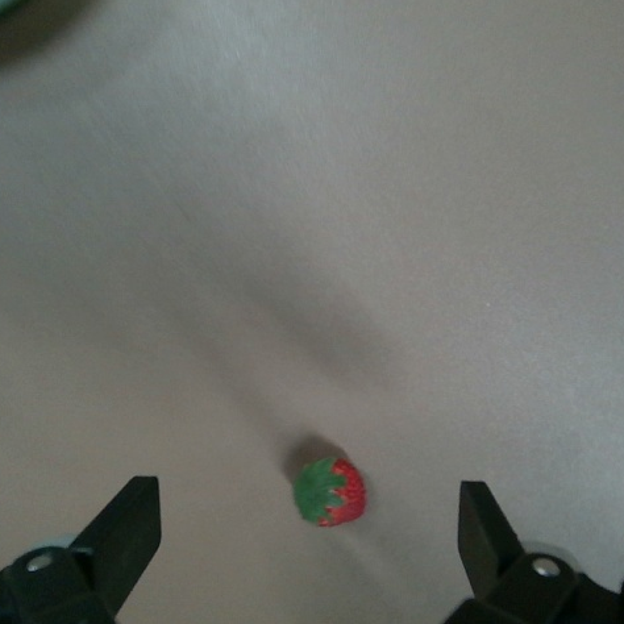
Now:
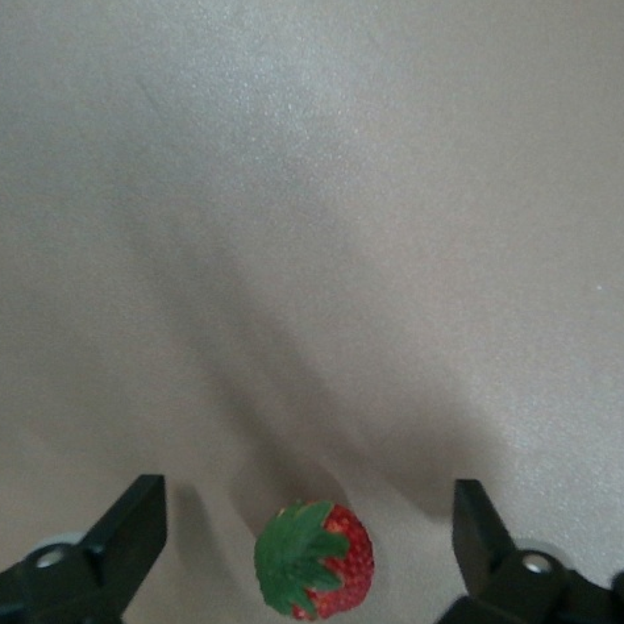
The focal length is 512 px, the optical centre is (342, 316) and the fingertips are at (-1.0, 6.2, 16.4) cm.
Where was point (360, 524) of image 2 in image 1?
[354, 468]
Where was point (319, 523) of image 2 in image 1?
[329, 470]
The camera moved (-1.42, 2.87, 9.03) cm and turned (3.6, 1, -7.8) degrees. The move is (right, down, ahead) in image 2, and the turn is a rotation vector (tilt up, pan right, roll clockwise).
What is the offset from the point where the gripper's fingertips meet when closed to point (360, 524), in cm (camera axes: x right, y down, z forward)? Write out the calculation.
Same point in image 1: (354, 468)
Lens distortion: small
Without the rotation = (354, 468) rotated by (-3.6, -1, 7.8) degrees = (322, 503)
Disparity in x = 322 − 360 = -38 px
Pixels from centre = 322 − 342 = -20 px
Depth = (focal length × move right − pixels from centre × move ahead) ÷ disparity = (512 × (-1.42) − (-20) × 9.03) ÷ (-38) = (-727.04 − (-180.6)) ÷ (-38) = -546.44 ÷ (-38) = 14.4 cm
Right of the camera = (x − centre x) × depth ÷ focal length = (360 − 342) × 14.4 ÷ 512 = 0.5 cm
Down from the camera = (y − centre y) × depth ÷ focal length = (524 − 316) × 14.4 ÷ 512 = 5.9 cm
From the fingertips = (right, down, depth) − fingertips = (0.5, 5.9, 14.4) − (-1.0, 6.2, 16.4) = (1.5, -0.3, -2.0) cm
Between the fingers? yes
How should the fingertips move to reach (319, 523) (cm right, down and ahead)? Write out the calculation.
Same point in image 1: (329, 470)
Lens distortion: small
Without the rotation = (329, 470) rotated by (-3.6, -1, 7.8) degrees = (296, 502)
Disparity in x = 296 − 319 = -23 px
Pixels from centre = 296 − 342 = -46 px
Depth = (focal length × move right − pixels from centre × move ahead) ÷ disparity = (512 × (-1.42) − (-46) × 9.03) ÷ (-23) = (-727.04 − (-415.38)) ÷ (-23) = -311.66 ÷ (-23) = 13.6 cm
Right of the camera = (x − centre x) × depth ÷ focal length = (319 − 342) × 13.6 ÷ 512 = -0.6 cm
Down from the camera = (y − centre y) × depth ÷ focal length = (523 − 316) × 13.6 ÷ 512 = 5.5 cm
From the fingertips = (right, down, depth) − fingertips = (-0.6, 5.5, 13.6) − (-1.0, 6.2, 16.4) = (0.4, -0.7, -2.8) cm
Between the fingers? maybe
